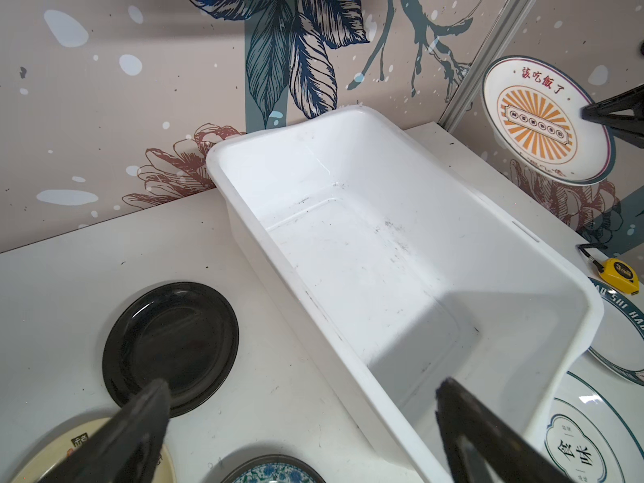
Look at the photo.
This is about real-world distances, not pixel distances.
Q: distance between the point at <259, 176> and the point at <368, 52>? Close to 0.327 meters.
Has the point at <408, 456> got more than 0.4 meters of space between it and the camera? Answer yes or no. No.
Compared with the black plate at <172, 347>, is the point at <259, 176> closer to the camera? Answer yes or no. No.
Note to self: check how much farther the point at <401, 362> is from the camera than the point at <135, 442>. By about 0.317 meters.
